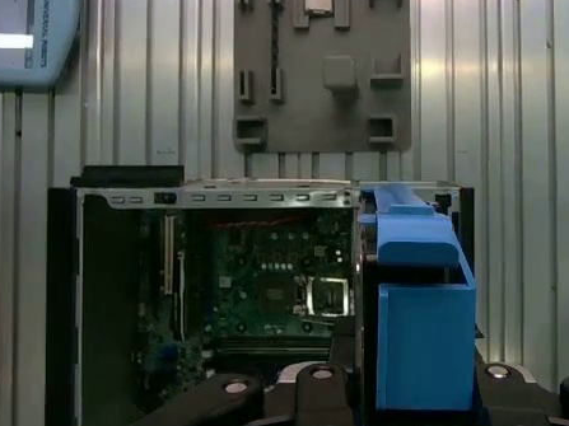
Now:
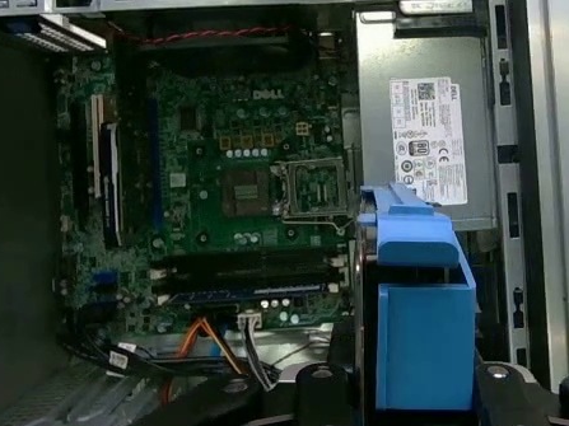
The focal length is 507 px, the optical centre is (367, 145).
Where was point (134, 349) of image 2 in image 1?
hidden
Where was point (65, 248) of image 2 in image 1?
[141, 327]
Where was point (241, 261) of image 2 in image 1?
[270, 343]
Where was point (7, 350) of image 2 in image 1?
[105, 412]
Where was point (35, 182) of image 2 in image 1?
[124, 285]
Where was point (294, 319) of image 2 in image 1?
hidden
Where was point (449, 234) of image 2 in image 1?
on the gripper
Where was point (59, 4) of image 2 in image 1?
[155, 201]
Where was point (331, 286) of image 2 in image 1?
hidden
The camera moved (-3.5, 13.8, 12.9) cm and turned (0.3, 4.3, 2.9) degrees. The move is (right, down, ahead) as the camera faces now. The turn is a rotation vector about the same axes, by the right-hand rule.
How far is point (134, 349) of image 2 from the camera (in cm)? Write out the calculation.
Same point in image 1: hidden, so can't triangulate
Estimated depth ≈ 38.5 cm
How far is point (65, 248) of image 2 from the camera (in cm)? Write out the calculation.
Same point in image 1: (141, 327)
Lens distortion: small
With the camera's turn undone = (141, 327) rotated by (-0.3, -4.3, -2.9) degrees = (103, 349)
Parallax in y = 349 − 248 = 101 px
Pixels from centre = 349 − 145 = 204 px
Depth = (focal length × move down − pixels from centre × move ahead) ÷ parallax = (507 × 13.8 − 204 × 12.9) ÷ 101 = (6996.6 − 2631.6) ÷ 101 = 4365 ÷ 101 = 43.2 cm
